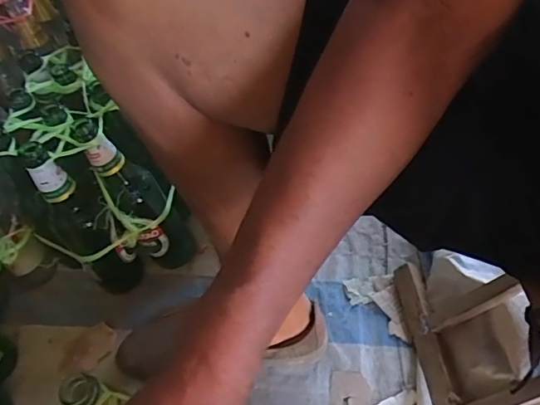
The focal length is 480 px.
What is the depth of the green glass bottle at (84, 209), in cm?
61.5
